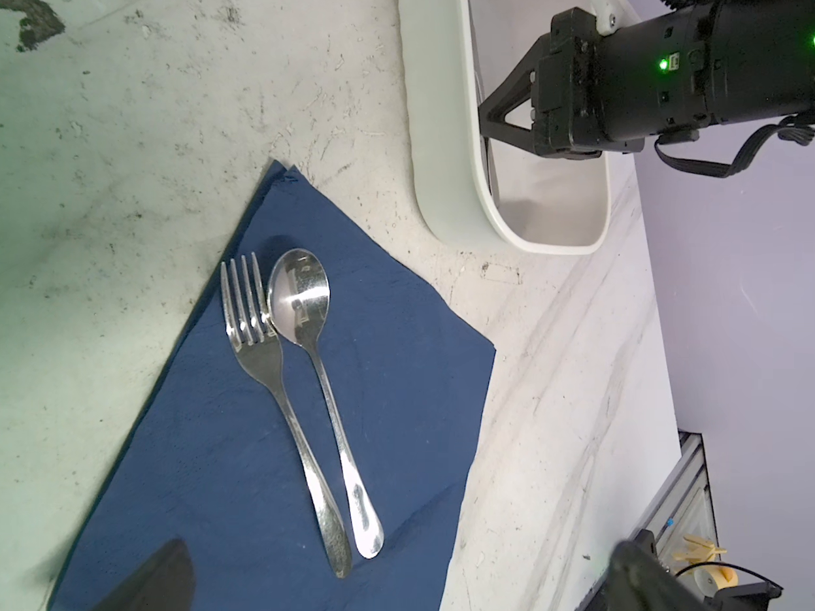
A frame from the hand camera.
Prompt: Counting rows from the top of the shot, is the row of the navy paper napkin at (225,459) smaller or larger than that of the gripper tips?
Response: smaller

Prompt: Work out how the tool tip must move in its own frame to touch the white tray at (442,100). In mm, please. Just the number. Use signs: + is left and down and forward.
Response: [-25, -77, 223]

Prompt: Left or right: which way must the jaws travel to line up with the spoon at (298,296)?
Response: left

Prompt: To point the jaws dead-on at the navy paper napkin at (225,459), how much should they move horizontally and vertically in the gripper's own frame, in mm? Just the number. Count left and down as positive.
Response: [81, 58]

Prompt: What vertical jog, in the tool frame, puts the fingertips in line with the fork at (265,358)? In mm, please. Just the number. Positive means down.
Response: 27

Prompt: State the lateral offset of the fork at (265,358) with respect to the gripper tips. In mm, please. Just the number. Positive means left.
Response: 66

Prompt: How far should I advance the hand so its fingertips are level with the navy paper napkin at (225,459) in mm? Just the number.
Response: 93

